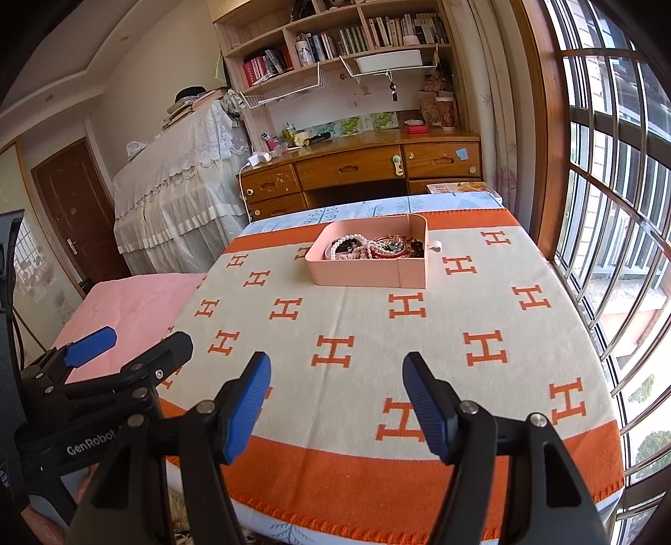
> How far from the camera would you say the spot at pixel (526, 339) is? A rough figure will do. Reply in plain English.
From the look of it, the spot at pixel (526, 339) is 227mm from the camera.
> Work out which of the spot at pixel (303, 497) and the spot at pixel (242, 414) is closer to the camera. Reply in plain English.
Depth-wise, of the spot at pixel (303, 497) and the spot at pixel (242, 414), the nearer is the spot at pixel (242, 414).
> From where this photo was taken, how far away is the spot at pixel (342, 141)? A rough figure will do. Reply in plain English.
The image puts the spot at pixel (342, 141) at a depth of 1152mm.
> Can you tell me whether the spot at pixel (132, 291) or the spot at pixel (287, 444) is closer to the camera? Reply in plain English.
Comparing how far the spot at pixel (132, 291) and the spot at pixel (287, 444) are from the camera, the nearer is the spot at pixel (287, 444).
> Please tell me the depth of the spot at pixel (408, 441) as seen from the camera. A rough figure will do. Reply in plain English.
In this image, the depth of the spot at pixel (408, 441) is roughly 192mm.
> Give the 3D distance separating the spot at pixel (408, 441) and the spot at pixel (303, 497). A rough figure will do. Reply in plain English.
The straight-line distance between the spot at pixel (408, 441) and the spot at pixel (303, 497) is 107mm.
